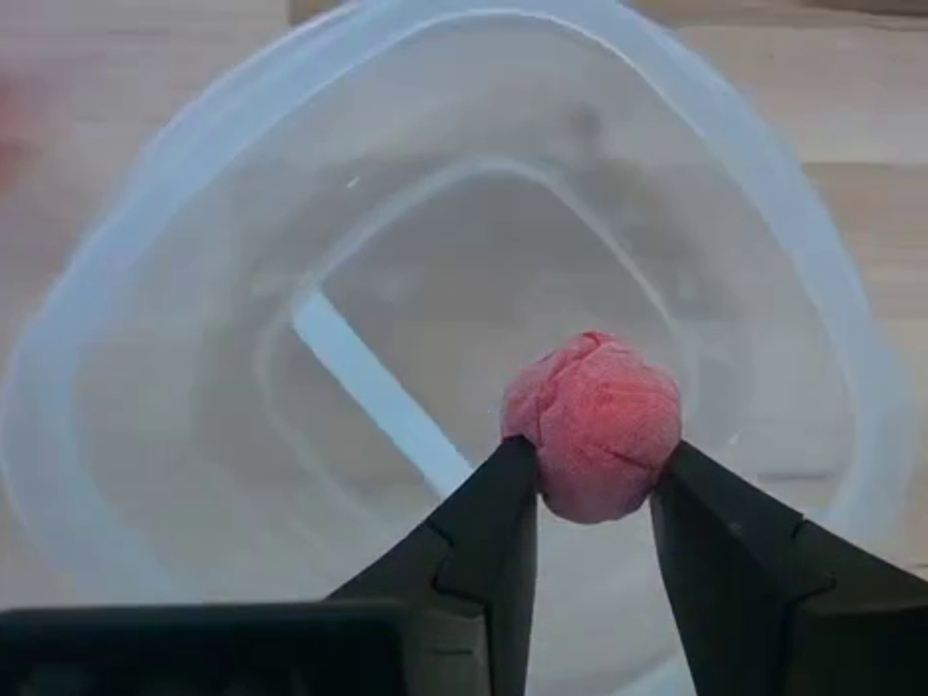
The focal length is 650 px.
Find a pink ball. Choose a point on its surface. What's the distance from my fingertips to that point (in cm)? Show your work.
Where the fingertips would meet: at (608, 468), depth ≈ 10.9 cm
Pink ball: at (587, 399), depth ≈ 9.5 cm
Ahead = object depth - fingertip depth = 9.5 - 10.9 = -1.4 cm
Right of the fingertips ≈ -0.4 cm
Down from the fingertips ≈ -1.2 cm
Straight-line distance = √(ahead² + right² + down²) = √((-1.4)² + (-0.4)² + (-1.2)²) = 1.9 cm
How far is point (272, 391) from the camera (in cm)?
17.7
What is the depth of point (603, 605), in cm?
20.1
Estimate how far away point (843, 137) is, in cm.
17.4
